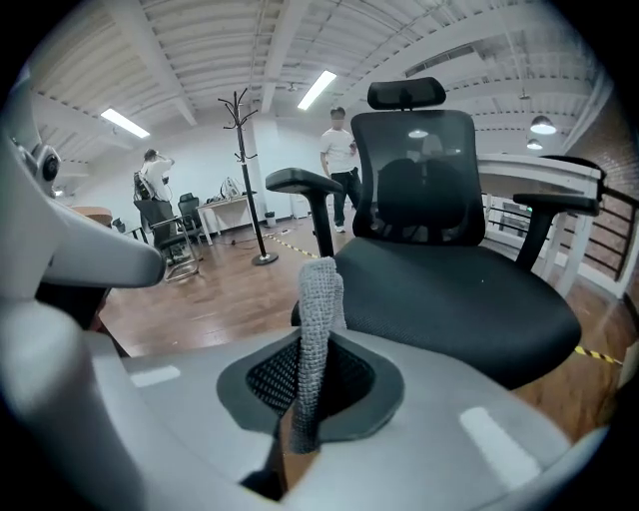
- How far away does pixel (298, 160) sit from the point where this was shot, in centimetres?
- Looks like 333.8 cm.
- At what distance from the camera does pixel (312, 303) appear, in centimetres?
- Approximately 8.7 cm.
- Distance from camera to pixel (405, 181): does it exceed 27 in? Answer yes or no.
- No.
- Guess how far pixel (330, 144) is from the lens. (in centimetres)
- About 170.4 cm.
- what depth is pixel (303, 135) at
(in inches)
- I'd estimate 125.8 in.
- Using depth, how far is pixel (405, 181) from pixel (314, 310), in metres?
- My estimate is 0.565 m.
